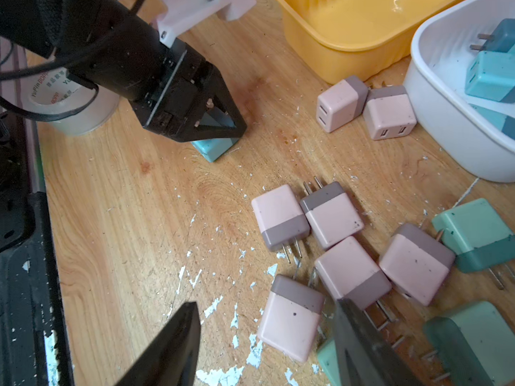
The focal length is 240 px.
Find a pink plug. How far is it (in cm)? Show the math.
Pixel: (289, 327)
Endpoints: (264, 309), (318, 327)
Size in pixels = sqrt((318 - 264)^2 + (327 - 309)^2) = 57 px
Physical size ≈ 4.1 cm
Depth = focal length * physical size / size in pixels = 240 * 4.1 / 57 = 17.3 cm
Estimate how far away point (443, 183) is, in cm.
23.4
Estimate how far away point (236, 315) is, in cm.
21.1
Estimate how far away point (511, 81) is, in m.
0.24
